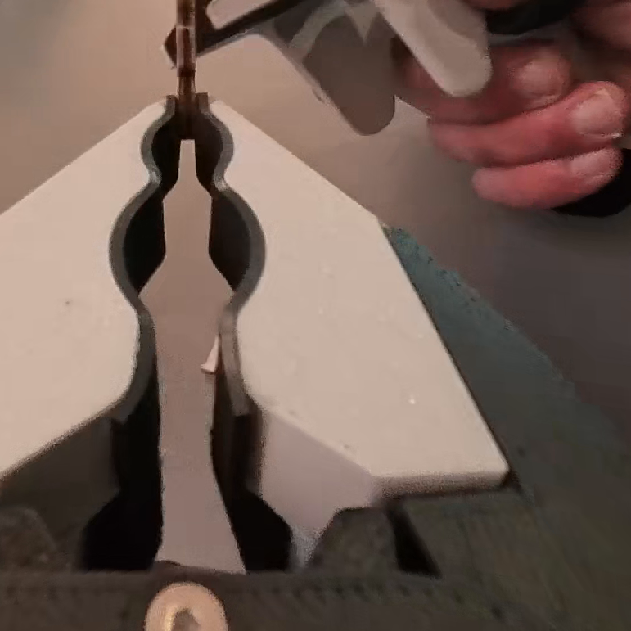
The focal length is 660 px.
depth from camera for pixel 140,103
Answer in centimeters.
~30.0 centimeters

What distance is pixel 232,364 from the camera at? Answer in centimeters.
~7.7 centimeters

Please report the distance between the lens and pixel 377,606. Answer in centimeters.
~5.8 centimeters

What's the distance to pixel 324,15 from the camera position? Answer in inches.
~7.0 inches

